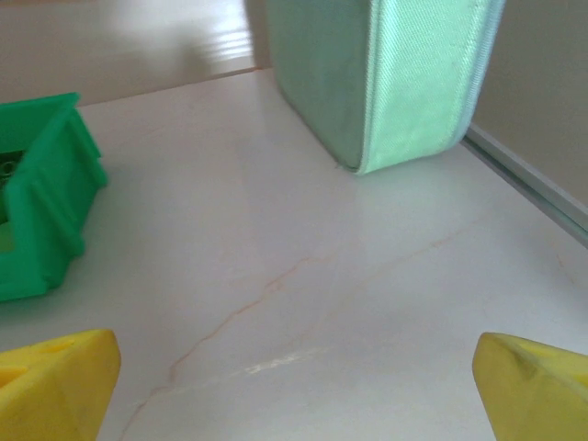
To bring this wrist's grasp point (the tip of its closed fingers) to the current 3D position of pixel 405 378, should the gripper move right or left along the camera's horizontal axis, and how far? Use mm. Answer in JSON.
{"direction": "right", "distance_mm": 58}

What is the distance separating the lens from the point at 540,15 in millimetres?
326

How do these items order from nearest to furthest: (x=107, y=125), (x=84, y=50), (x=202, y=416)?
(x=202, y=416) → (x=107, y=125) → (x=84, y=50)

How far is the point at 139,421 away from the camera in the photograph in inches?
7.22

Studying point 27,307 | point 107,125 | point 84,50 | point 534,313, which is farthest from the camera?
point 84,50

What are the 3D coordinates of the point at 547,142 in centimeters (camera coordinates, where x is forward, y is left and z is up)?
(34.9, -24.9, 7.6)

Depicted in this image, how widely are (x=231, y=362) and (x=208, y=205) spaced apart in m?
0.145

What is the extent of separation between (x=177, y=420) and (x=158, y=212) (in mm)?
174

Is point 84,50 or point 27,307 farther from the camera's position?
point 84,50

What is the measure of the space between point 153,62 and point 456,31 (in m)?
0.423

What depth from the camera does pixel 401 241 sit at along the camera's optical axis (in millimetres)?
257

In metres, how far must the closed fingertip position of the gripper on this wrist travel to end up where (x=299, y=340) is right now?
0.120

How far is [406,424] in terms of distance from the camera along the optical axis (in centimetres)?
17.1

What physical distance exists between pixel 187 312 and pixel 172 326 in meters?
0.012

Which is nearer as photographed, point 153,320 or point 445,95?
point 153,320

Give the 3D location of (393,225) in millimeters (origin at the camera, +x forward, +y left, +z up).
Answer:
(269, -76, -4)

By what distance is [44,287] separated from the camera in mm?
220

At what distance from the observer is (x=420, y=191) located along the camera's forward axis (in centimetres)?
29.4

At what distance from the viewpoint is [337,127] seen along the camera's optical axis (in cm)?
31.0

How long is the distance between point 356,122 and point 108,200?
0.749 feet

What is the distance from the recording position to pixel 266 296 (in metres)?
0.233

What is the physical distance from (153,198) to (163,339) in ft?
0.479

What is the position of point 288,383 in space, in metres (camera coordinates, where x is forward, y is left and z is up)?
(0.191, 0.002, -0.086)

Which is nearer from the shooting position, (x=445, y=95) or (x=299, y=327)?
(x=299, y=327)

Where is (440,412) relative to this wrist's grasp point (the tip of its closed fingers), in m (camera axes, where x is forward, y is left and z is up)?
(0.080, -0.071, -0.060)

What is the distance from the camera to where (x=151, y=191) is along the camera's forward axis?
330 mm

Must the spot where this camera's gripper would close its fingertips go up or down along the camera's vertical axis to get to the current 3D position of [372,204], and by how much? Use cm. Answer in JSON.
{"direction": "up", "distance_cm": 4.7}
